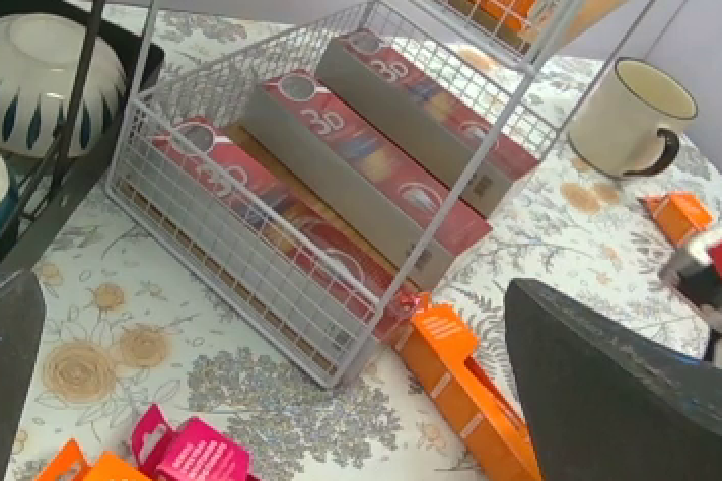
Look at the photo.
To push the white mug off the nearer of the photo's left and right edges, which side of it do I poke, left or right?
left
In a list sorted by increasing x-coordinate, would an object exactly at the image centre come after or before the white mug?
before
